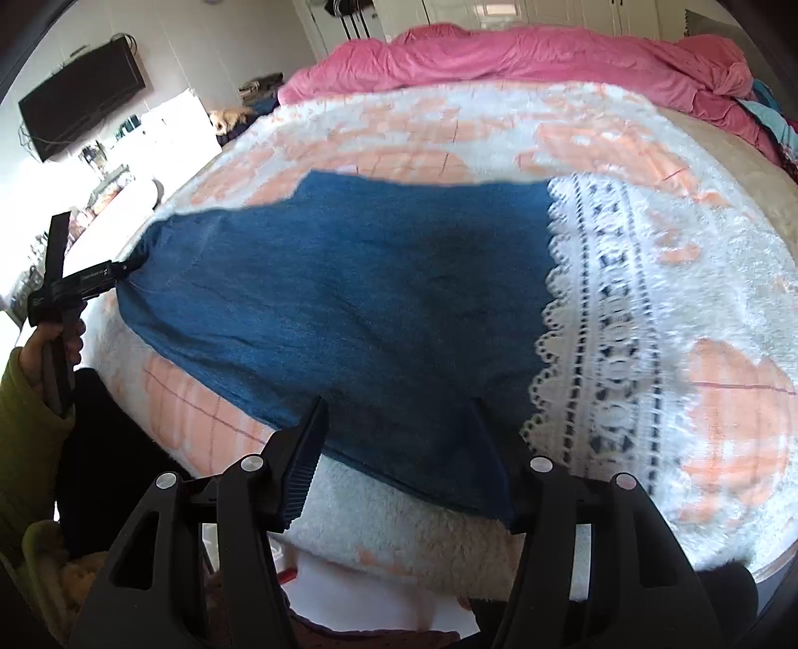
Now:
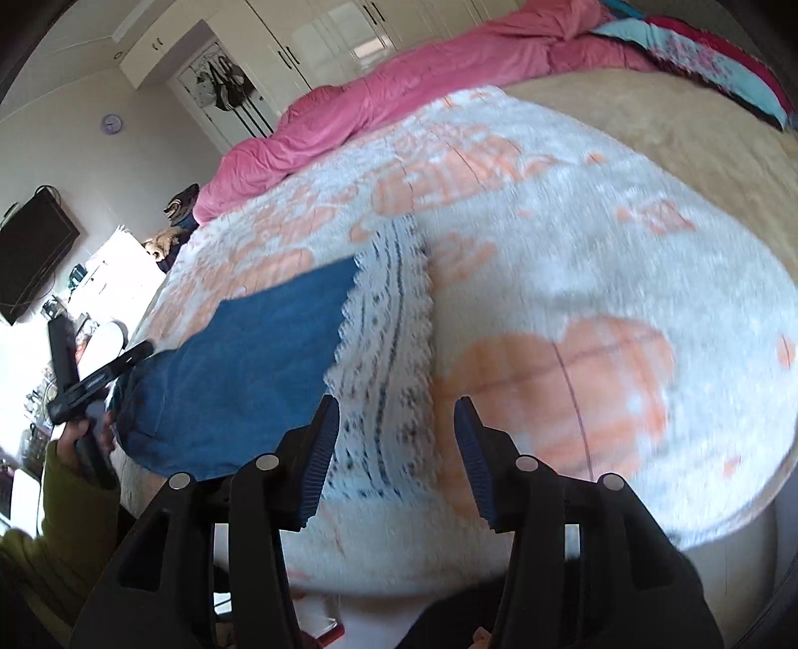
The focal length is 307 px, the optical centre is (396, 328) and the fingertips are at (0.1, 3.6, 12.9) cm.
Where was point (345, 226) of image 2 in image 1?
[509, 151]
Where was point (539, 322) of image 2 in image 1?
[742, 343]
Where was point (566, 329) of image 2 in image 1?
[760, 360]
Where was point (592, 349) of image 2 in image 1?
[770, 386]
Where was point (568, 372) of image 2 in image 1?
[759, 397]
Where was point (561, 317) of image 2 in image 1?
[756, 347]
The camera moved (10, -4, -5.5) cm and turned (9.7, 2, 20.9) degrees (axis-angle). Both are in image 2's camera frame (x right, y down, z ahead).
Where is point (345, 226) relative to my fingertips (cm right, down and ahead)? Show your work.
Same point in image 1: (509, 151)
Lens distortion: too large to triangulate
Estimated depth ≈ 33.8 cm
Right of the camera ≈ -5.9 cm
Down from the camera ≈ -11.7 cm
Offset = (right, down, depth) − fingertips = (-5.9, -11.7, 33.8) − (0.1, 3.6, 12.9) = (-6.0, -15.3, 20.9) cm
Is that point where the fingertips would close? no
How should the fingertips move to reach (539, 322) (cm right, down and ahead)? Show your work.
Same point in image 1: (742, 343)
Lens distortion: too large to triangulate
Estimated depth ≈ 14.3 cm
Right of the camera ≈ 7.2 cm
Down from the camera ≈ -0.3 cm
Offset = (right, down, depth) − fingertips = (7.2, -0.3, 14.3) − (0.1, 3.6, 12.9) = (7.1, -3.9, 1.4) cm
Is that point where the fingertips would close? no
